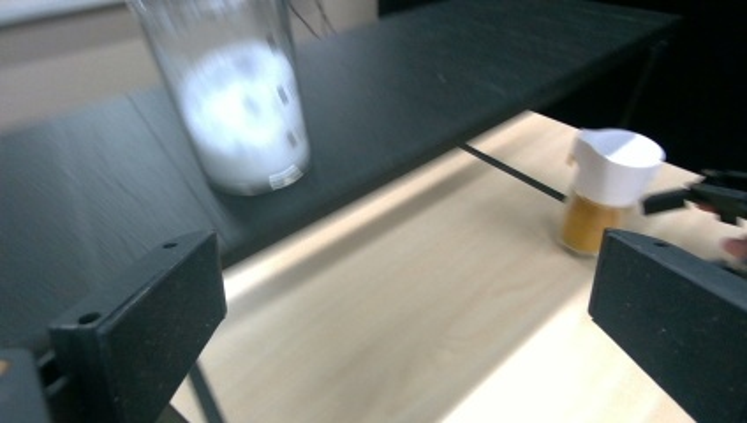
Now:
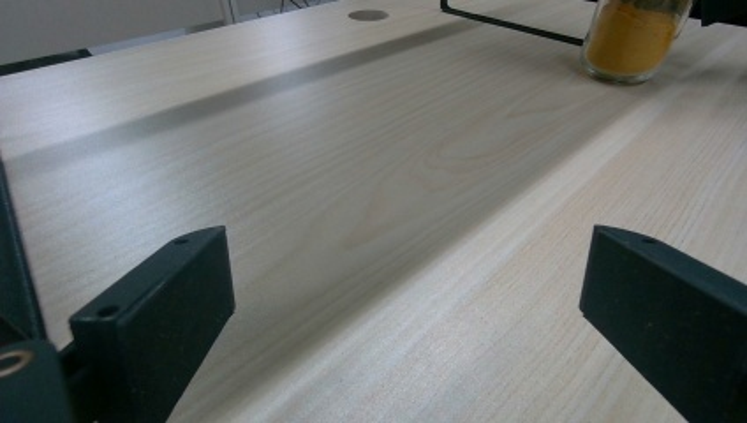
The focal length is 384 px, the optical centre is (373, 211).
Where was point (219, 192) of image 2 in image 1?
[304, 364]
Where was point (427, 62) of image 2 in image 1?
[442, 223]
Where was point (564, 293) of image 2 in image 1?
out of view
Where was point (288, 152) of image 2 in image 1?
[344, 327]
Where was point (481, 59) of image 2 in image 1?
[484, 219]
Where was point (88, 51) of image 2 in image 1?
hidden
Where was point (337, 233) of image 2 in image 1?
[374, 405]
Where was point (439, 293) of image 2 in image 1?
out of view
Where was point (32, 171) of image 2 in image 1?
hidden
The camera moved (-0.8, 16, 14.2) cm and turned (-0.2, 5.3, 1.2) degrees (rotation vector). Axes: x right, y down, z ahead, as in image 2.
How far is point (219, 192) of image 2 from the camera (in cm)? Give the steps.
Match in image 1: (304, 364)
Lens distortion: small
Corrected for the turn = (304, 364) rotated by (0.2, -5.3, -1.2) degrees = (270, 367)
Parallax in y = 367 − 192 = 175 px
Pixels from centre = 367 − 211 = 156 px
Depth = (focal length × move down − pixels from centre × move ahead) / parallax = (384 × 16 − 156 × 14.2) / 175 = (6144 − 2215.2) / 175 = 3928.8 / 175 = 22.5 cm
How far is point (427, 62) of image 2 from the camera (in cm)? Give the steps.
Match in image 1: (442, 223)
Lens distortion: small
Corrected for the turn = (442, 223) rotated by (0.2, -5.3, -1.2) degrees = (406, 220)
Parallax in y = 220 − 62 = 158 px
Pixels from centre = 220 − 211 = 9 px
Depth = (focal length × move down − pixels from centre × move ahead) / parallax = (384 × 16 − 9 × 14.2) / 158 = (6144 − 127.8) / 158 = 6016.2 / 158 = 38.1 cm
